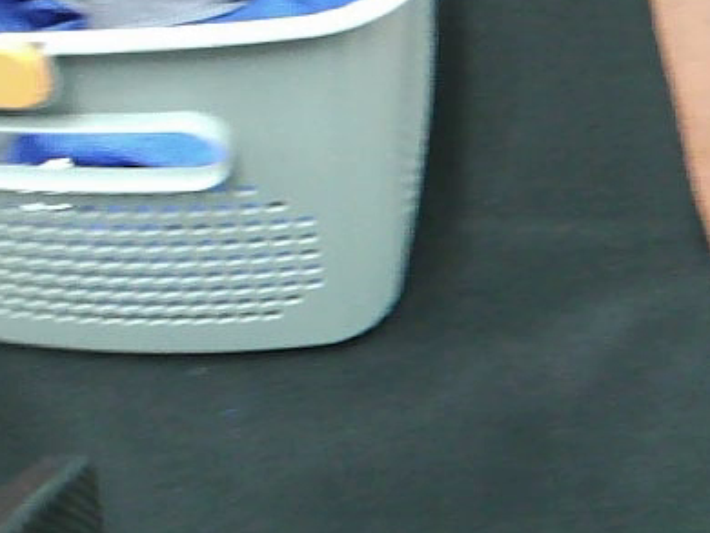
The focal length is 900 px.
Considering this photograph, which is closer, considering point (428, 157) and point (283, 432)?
point (283, 432)

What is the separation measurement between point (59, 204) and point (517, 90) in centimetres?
30.7

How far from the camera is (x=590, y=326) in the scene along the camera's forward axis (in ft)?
1.430

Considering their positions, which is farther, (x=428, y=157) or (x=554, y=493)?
(x=428, y=157)

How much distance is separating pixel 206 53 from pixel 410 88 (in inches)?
4.01

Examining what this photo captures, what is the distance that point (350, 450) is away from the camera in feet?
1.316

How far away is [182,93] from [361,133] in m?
0.066

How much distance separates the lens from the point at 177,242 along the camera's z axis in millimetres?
369

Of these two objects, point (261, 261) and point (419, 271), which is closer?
point (261, 261)

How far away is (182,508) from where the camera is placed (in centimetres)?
38.9

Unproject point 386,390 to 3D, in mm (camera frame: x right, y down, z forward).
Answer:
(15, 58, 420)

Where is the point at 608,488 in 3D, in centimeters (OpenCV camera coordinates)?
(10.9, 9.6, 38.1)

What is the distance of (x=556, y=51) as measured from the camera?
576mm

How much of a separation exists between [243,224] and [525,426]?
6.18 inches

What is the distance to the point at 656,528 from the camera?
1.206 ft

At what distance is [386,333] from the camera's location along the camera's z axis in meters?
0.441

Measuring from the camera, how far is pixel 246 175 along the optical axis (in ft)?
1.105

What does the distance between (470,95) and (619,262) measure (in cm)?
15.4

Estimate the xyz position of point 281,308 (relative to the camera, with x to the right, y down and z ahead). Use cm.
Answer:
(-3.3, 1.9, 40.3)

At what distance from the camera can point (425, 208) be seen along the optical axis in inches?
19.43

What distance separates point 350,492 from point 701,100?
32.6cm
